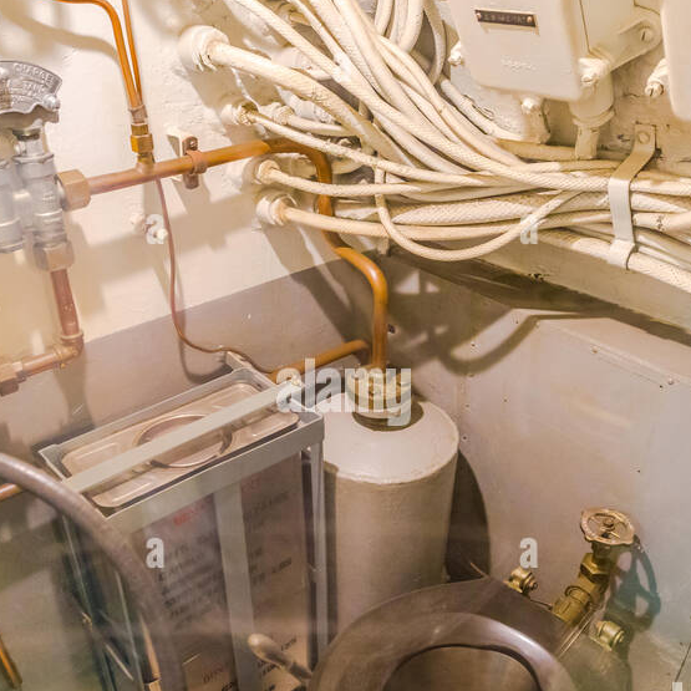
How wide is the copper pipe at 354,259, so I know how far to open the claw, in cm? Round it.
3 cm
